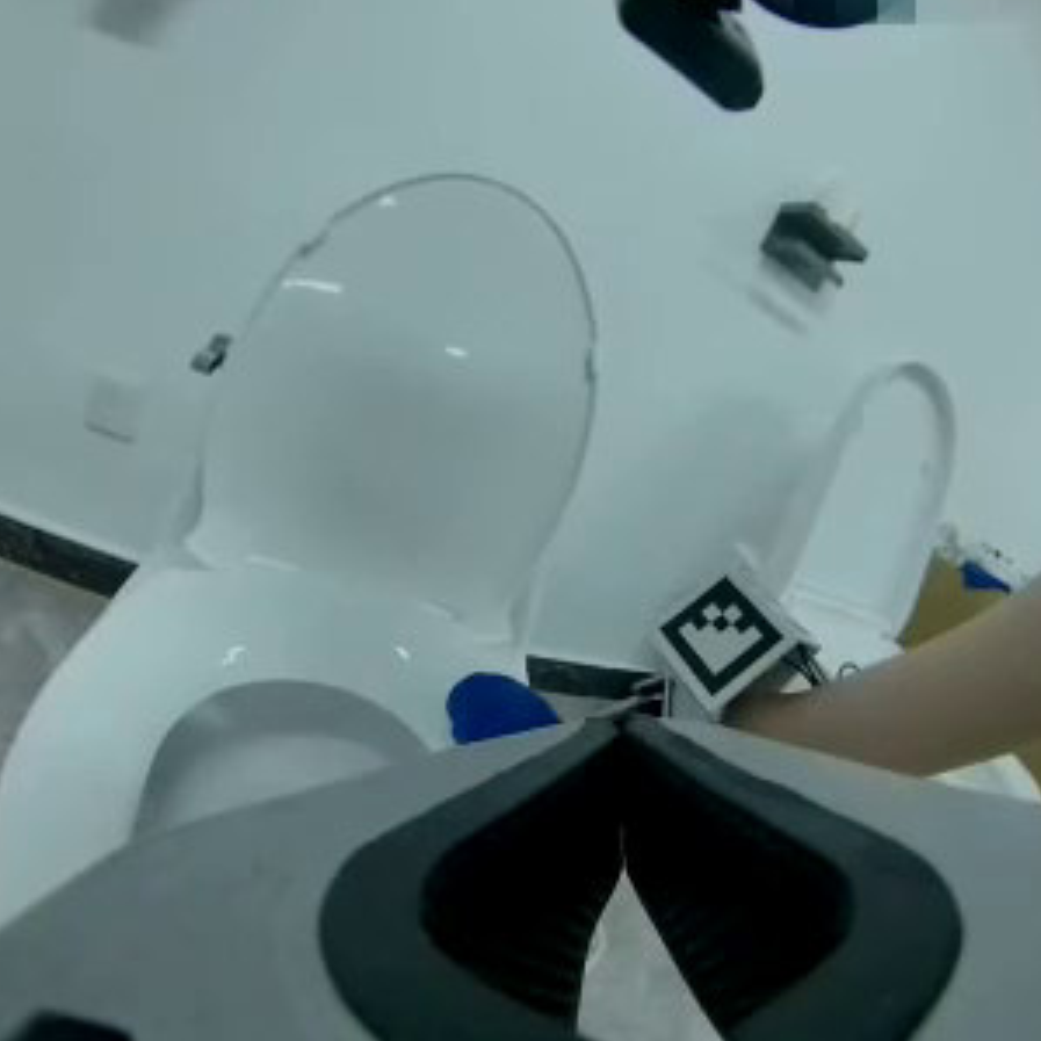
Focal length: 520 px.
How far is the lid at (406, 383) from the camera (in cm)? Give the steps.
Actual size ≈ 34.6 cm
Edge pixels: (236, 345), (589, 425)
Size in pixels = √((589 - 236)² + (425 - 345)²) = 362 px
Depth = focal length · actual size / size in pixels = 520 · 34.6 / 362 = 49.7 cm
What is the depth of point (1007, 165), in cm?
101.5
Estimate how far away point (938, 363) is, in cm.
116.0
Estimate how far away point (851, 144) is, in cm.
87.5
